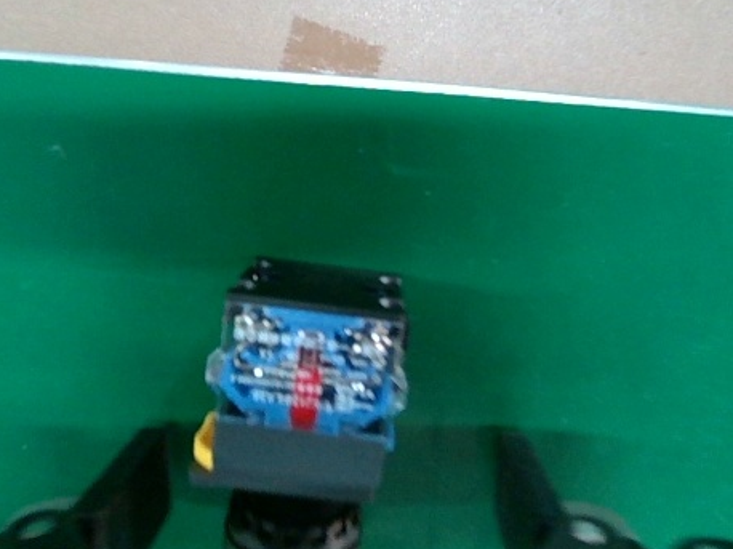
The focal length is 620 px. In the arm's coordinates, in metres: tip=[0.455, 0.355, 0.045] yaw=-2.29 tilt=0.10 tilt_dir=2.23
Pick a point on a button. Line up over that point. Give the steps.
Button: pixel (308, 378)
Where the gripper would land: (337, 453)
Offset right in the picture ~ 0.000 m
Offset up in the picture ~ 0.045 m
Picture right, in the arm's axes = (cos(yaw), sin(yaw)) = (cos(-2.29), sin(-2.29)) = (-0.659, -0.752)
Picture up, in the arm's axes = (-sin(yaw), cos(yaw)) = (0.752, -0.659)
Move = offset right * picture right + offset up * picture up = 0.000 * (-0.659, -0.752) + 0.045 * (0.752, -0.659) = (0.034, -0.030) m
New position = tip + move = (0.455, 0.355) + (0.034, -0.030) = (0.489, 0.325) m
Distance to move = sqrt(0.034**2 + (-0.030)**2) = 0.045 m
Lined up before the move (within 0.02 m)? 0.045 >= 0.02, so no
